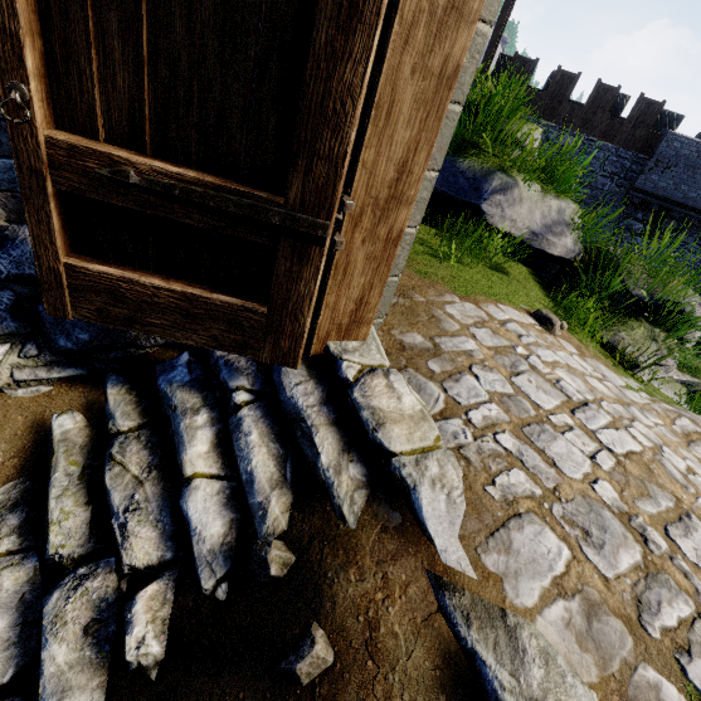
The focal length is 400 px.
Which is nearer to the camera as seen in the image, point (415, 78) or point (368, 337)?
point (415, 78)

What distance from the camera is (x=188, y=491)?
2.13 meters

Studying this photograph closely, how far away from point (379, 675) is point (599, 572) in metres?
1.12

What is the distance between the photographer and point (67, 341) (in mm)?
2428

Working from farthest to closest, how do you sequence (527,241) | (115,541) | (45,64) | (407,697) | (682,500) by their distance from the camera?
(527,241), (682,500), (115,541), (45,64), (407,697)

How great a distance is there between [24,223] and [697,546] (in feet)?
13.8

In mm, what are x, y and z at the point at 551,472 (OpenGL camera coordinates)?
(1136, -684, -2249)

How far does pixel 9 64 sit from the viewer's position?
149 cm

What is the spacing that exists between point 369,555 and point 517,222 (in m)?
4.80

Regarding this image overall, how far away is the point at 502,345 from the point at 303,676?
8.42 feet

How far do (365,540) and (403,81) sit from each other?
6.68ft

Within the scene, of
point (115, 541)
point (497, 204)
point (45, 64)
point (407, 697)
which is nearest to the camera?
point (407, 697)

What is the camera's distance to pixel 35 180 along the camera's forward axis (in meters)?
1.74

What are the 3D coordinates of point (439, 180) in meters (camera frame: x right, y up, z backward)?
(1.17, 2.23, -5.15)

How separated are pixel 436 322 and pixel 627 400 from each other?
77.8 inches

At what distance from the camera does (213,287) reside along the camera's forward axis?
2090mm

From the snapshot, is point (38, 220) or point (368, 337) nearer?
point (38, 220)

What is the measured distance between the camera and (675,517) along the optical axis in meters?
2.26

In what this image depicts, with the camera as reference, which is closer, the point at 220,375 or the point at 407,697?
the point at 407,697

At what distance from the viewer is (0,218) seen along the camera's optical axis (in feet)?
7.73

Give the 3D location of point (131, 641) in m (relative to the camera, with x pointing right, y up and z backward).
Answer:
(-0.90, -1.19, -1.73)

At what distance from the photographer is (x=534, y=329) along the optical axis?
3.89 m

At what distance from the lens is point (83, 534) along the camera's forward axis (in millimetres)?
2085
